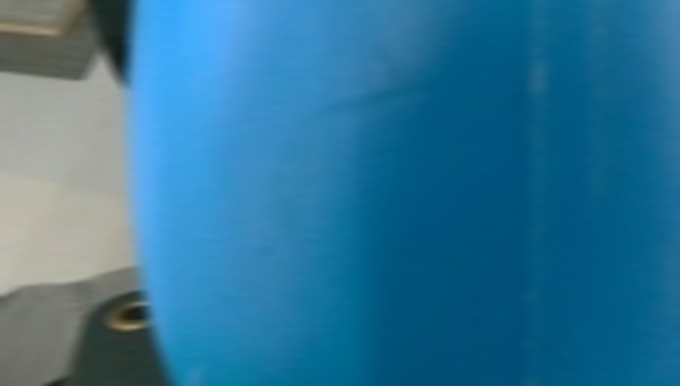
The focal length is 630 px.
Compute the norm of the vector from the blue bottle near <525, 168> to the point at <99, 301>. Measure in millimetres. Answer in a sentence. The blue bottle near <525, 168> and the point at <99, 301> are 442 mm apart.
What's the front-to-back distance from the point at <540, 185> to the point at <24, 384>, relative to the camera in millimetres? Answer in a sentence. The range offset of the point at <24, 384> beyond the point at <540, 185> is 366 mm.
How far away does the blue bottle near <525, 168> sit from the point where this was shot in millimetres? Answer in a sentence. The depth of the blue bottle near <525, 168> is 44 mm.
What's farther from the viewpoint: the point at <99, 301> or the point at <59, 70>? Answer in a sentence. Between the point at <99, 301> and the point at <59, 70>, the one lying at greater depth is the point at <59, 70>.
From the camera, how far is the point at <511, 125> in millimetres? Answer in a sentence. The point at <511, 125> has a depth from the camera of 43 mm.
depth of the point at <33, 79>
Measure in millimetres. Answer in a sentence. The estimated depth of the point at <33, 79> from the camera is 1370 mm.
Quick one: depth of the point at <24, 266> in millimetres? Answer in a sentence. The camera depth at the point at <24, 266> is 1121 mm.
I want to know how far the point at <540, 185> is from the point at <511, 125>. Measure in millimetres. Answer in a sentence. The point at <511, 125> lies at a distance from the point at <540, 185> of about 5 mm.
